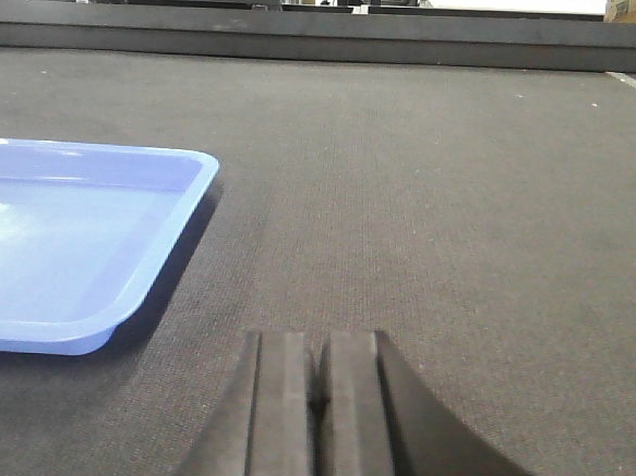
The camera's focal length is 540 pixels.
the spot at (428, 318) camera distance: 33.7 cm.
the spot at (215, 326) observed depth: 31.7 cm.
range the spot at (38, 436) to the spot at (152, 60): 82.6 cm.
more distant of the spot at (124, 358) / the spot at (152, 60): The spot at (152, 60).
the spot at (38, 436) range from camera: 24.9 cm.
